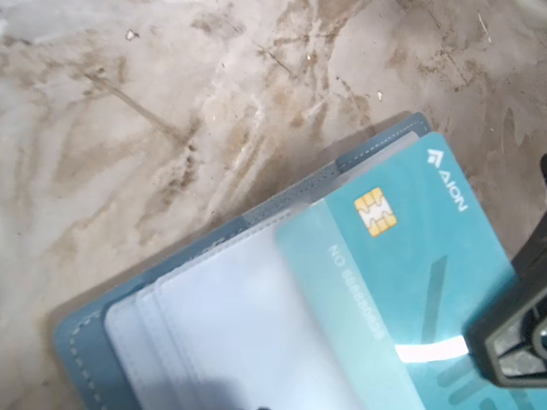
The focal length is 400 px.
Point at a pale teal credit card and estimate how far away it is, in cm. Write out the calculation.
Pixel: (396, 258)
Edge pixels: (343, 367), (513, 275)
Span in the image = sqrt((513 - 343)^2 + (367 - 275)^2) = 193 px
Actual span ≈ 5.4 cm
Depth = focal length * actual span / span in the image = 400 * 5.4 / 193 = 11.2 cm
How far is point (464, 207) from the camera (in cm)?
11.0
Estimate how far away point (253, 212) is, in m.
0.12
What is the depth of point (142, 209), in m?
0.11
